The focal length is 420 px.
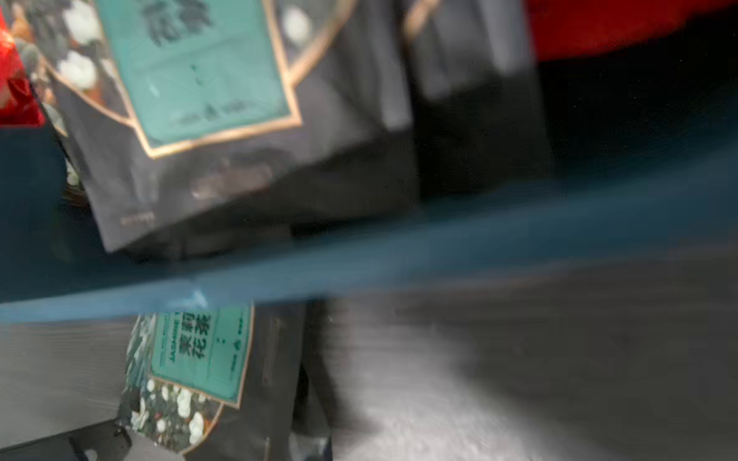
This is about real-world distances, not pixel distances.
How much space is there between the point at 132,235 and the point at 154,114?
31mm

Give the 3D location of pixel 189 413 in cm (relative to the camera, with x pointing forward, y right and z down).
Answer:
(13.7, -6.4, 6.0)

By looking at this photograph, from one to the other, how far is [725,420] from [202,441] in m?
0.138

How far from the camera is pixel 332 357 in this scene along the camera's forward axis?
13.6 centimetres

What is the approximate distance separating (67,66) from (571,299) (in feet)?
0.403

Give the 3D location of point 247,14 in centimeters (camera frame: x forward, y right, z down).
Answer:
(7.0, -2.1, -3.4)

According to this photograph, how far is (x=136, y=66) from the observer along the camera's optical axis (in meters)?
0.078

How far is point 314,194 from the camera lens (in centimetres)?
8.0

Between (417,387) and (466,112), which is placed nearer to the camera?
(466,112)

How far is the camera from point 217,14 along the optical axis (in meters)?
0.071

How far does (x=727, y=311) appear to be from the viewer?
0.092m

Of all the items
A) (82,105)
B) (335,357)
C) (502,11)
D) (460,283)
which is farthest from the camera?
(335,357)

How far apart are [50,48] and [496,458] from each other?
5.60 inches

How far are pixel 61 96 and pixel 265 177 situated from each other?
0.053 meters

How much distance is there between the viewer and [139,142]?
3.35 inches

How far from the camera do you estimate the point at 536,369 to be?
0.109 meters

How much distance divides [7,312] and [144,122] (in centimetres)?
8.0

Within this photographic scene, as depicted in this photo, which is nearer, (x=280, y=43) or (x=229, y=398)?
(x=280, y=43)

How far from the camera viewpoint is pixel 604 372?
0.102 metres

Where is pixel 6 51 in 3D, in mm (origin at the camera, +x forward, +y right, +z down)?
(115, -110, -51)

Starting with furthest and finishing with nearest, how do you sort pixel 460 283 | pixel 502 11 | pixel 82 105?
1. pixel 460 283
2. pixel 82 105
3. pixel 502 11

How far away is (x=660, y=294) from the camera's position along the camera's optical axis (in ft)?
0.318

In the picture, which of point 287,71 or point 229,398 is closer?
point 287,71
